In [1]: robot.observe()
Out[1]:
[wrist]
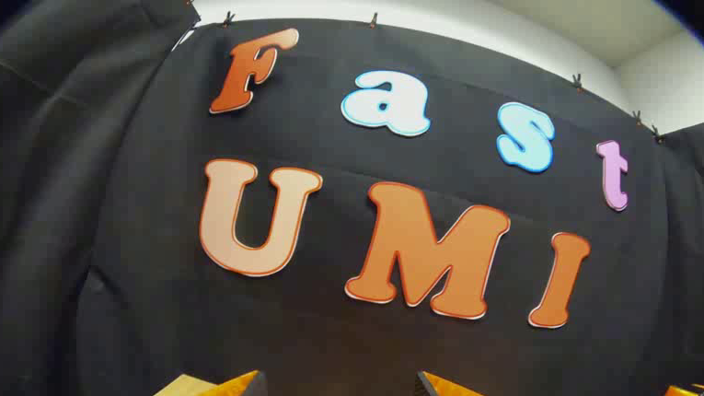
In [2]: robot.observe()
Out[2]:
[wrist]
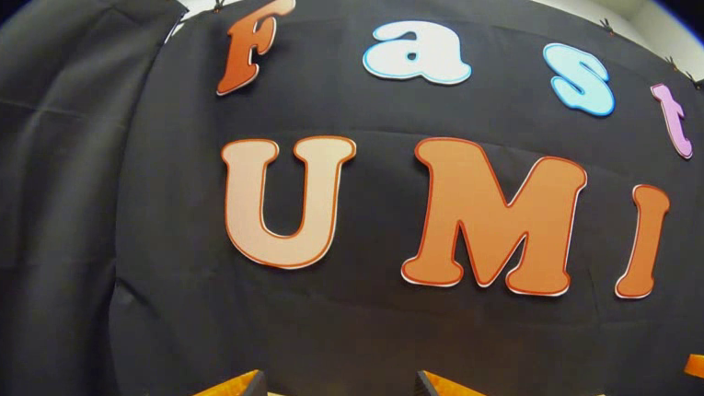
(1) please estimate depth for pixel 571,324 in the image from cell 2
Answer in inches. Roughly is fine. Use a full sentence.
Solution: The camera is separated from pixel 571,324 in the image from cell 2 by 19 in.
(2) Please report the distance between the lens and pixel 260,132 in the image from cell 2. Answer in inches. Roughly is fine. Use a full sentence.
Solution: In camera coordinates, pixel 260,132 in the image from cell 2 has a depth of 26 in.
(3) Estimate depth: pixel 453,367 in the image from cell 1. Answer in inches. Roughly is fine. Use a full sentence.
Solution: In camera coordinates, pixel 453,367 in the image from cell 1 has a depth of 25 in.
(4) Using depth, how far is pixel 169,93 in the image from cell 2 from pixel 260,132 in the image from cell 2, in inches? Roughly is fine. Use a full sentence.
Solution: Measured in 3D, the distance from pixel 169,93 in the image from cell 2 to pixel 260,132 in the image from cell 2 is 15 in.
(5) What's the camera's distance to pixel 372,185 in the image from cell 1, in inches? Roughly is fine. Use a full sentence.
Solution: The camera sees pixel 372,185 in the image from cell 1 at a depth of 29 in.
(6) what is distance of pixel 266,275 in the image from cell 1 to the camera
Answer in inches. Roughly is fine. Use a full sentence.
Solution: By my estimate, pixel 266,275 in the image from cell 1 is 28 in from the camera.
